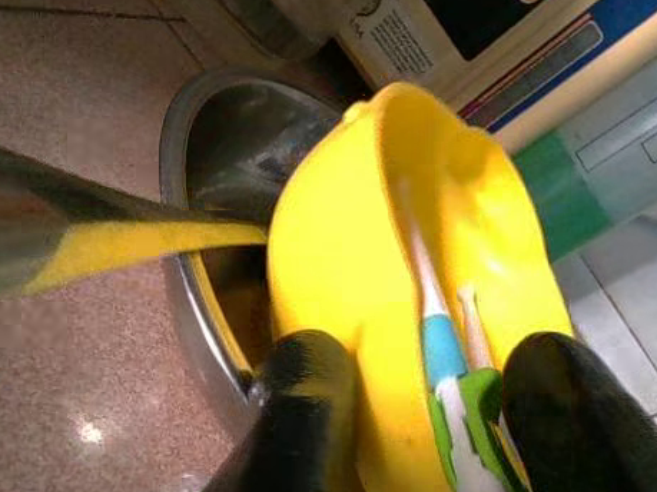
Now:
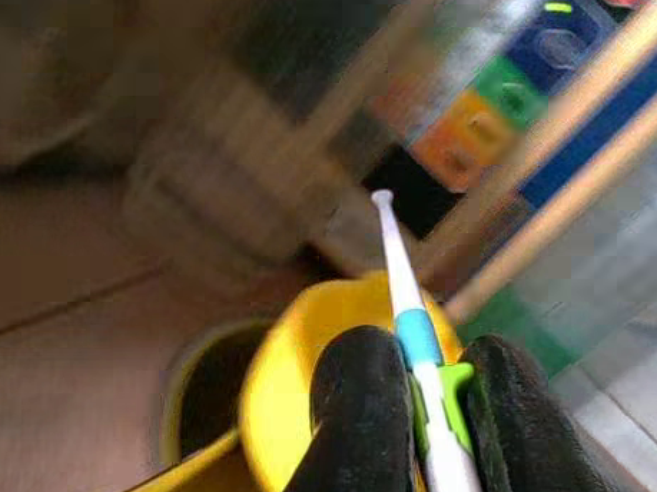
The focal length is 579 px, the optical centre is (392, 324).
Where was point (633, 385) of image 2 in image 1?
[634, 287]
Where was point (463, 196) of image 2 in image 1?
[532, 8]
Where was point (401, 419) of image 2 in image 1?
on the gripper
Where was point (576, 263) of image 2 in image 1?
[642, 112]
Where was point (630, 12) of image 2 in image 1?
out of view
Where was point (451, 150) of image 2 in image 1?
out of view
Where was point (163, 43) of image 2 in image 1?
out of view
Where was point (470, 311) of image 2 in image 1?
[507, 154]
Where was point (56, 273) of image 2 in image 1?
out of view
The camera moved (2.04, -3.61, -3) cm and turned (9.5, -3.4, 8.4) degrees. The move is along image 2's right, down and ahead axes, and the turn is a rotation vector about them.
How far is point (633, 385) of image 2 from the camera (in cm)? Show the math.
In image 1: (634, 287)
Lens distortion: small
With the camera's turn undone = (634, 287) rotated by (-9.5, 3.4, -8.4) degrees = (674, 345)
Parallax in x = 674 − 633 = 41 px
Pixels from centre = 674 − 392 = 282 px
Depth = (focal length × move right − pixels from centre × move ahead) / parallax = (579 × 2.04 − 282 × (-3)) / 41 = (1181.16 − (-846)) / 41 = 2027.16 / 41 = 49.4 cm
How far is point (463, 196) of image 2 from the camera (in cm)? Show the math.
In image 1: (532, 8)
Lens distortion: small
With the camera's turn undone = (532, 8) rotated by (-9.5, 3.4, -8.4) degrees = (519, 102)
Parallax in y = 102 − 196 = -94 px
Pixels from centre = 102 − 324 = -222 px
Depth = (focal length × move down − pixels from centre × move ahead) / parallax = (579 × (-3.61) − (-222) × (-3)) / (-94) = (-2090.19 − 666) / (-94) = -2756.19 / (-94) = 29.3 cm
